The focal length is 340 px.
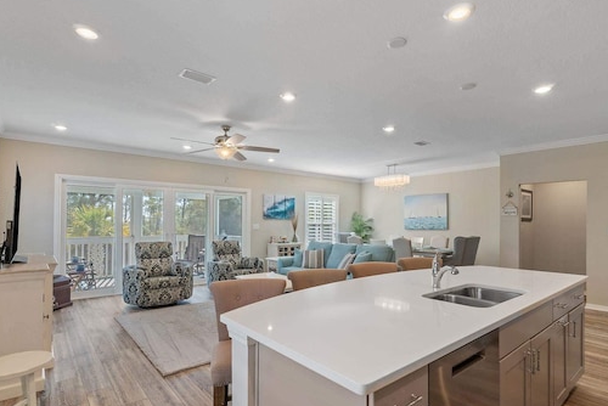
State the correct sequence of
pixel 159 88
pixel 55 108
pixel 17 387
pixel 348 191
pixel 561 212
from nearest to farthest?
pixel 17 387, pixel 159 88, pixel 55 108, pixel 561 212, pixel 348 191

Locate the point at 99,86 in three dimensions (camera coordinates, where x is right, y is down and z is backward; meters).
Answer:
(-2.04, -1.14, -3.43)

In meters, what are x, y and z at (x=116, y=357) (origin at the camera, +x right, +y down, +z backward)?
(-1.84, 1.53, -3.23)

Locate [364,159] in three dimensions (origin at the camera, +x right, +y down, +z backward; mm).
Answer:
(1258, -882, -7070)

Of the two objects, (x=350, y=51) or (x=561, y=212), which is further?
(x=561, y=212)

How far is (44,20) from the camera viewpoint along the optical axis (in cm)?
233

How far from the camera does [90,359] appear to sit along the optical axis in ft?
10.5

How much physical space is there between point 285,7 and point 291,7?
0.04 m

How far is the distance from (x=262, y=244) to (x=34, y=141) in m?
4.51

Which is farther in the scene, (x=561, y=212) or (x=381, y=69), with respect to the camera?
(x=561, y=212)

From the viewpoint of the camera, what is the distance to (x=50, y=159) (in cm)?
543

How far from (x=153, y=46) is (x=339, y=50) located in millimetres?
1425

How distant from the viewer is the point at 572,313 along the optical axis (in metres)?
2.38

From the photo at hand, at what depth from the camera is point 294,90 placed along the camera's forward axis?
3.49 m

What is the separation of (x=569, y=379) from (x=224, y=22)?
3.48m

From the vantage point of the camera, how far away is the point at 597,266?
507 cm

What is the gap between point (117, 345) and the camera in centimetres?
354

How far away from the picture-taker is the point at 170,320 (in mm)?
4390

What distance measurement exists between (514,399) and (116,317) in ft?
15.3

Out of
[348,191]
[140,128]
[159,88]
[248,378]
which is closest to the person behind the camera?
[248,378]

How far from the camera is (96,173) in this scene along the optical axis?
580 centimetres

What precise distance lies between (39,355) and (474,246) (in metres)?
6.65

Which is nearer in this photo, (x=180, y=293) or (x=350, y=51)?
(x=350, y=51)
